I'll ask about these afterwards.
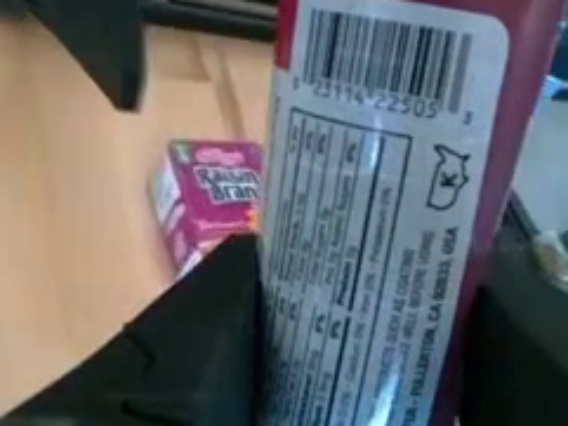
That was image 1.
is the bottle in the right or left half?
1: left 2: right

2

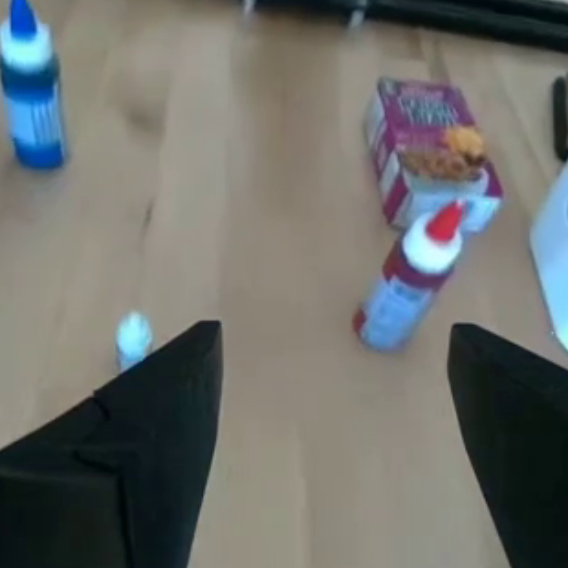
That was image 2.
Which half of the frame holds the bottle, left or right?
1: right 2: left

1

